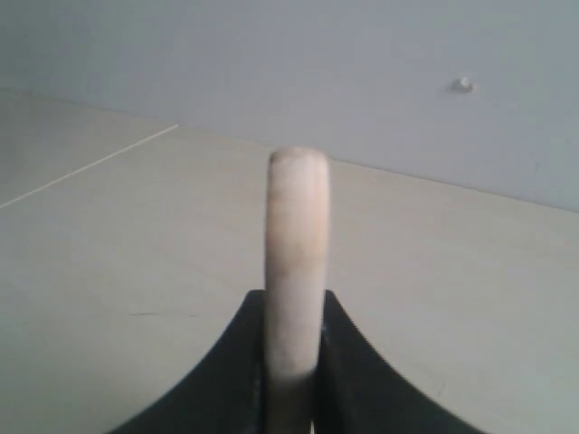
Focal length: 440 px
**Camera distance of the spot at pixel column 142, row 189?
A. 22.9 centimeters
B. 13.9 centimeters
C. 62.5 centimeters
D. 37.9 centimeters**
C.

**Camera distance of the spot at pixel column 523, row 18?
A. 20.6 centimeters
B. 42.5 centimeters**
B.

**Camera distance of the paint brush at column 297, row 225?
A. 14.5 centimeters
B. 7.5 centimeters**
B.

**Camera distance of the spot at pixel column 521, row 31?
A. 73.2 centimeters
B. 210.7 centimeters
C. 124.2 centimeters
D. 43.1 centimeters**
D.

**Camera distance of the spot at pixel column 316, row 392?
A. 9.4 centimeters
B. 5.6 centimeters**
A.

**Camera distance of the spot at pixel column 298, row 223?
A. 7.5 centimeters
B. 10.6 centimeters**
A.

